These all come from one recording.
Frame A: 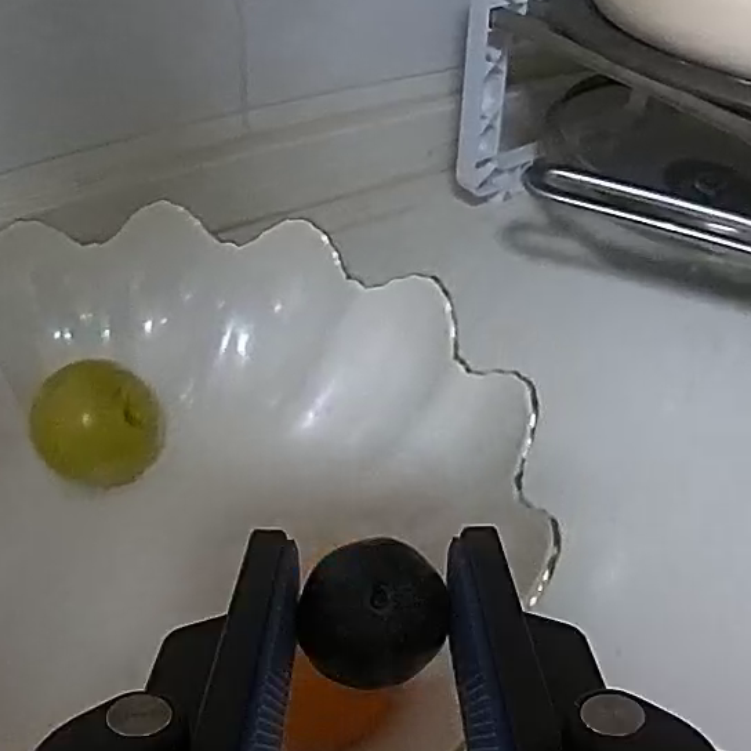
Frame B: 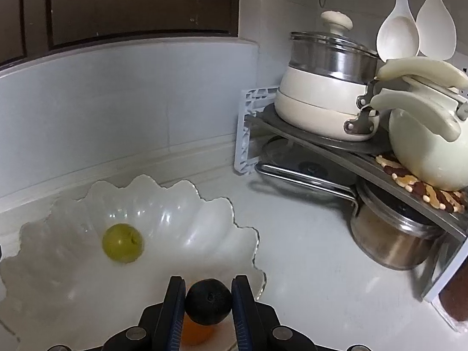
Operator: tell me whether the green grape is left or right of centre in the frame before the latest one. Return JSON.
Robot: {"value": "left"}
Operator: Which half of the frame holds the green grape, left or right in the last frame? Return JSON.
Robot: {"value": "left"}
